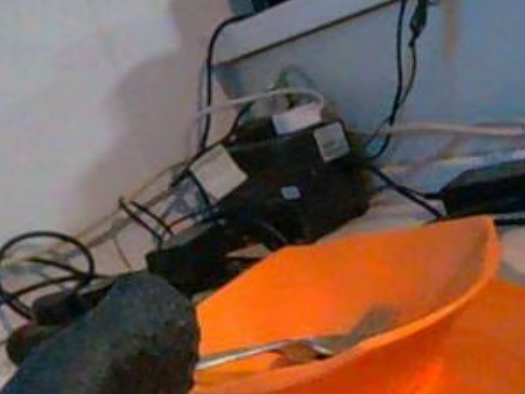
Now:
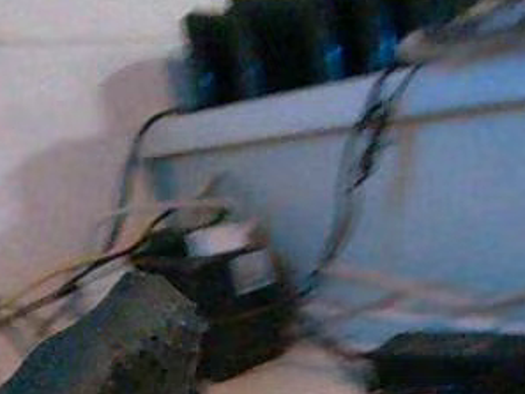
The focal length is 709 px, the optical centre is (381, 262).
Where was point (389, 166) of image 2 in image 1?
[436, 26]
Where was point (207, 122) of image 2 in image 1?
[270, 20]
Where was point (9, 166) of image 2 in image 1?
[110, 85]
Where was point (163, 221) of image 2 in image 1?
[246, 113]
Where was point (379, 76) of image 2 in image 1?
out of view
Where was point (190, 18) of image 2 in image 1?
out of view
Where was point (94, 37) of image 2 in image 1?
out of view
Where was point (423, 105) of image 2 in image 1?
out of view
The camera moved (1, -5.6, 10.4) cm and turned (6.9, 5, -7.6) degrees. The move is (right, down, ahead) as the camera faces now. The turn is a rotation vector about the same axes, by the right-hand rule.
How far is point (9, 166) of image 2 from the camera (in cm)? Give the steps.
Match in image 1: (110, 85)
Lens distortion: small
With the camera's turn undone = (110, 85) rotated by (-6.9, -5, 7.6) degrees = (66, 130)
Parallax in x = 66 - 9 = 57 px
Pixels from centre = 66 - 381 = -315 px
Depth = (focal length * move right - pixels from centre * move ahead) / parallax = (709 * 1 - (-315) * 10.4) / 57 = (709 - (-3276)) / 57 = 3985 / 57 = 69.9 cm
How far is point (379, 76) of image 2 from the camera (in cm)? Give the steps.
Match in image 1: out of view, so can't triangulate
Depth ≈ 53.2 cm
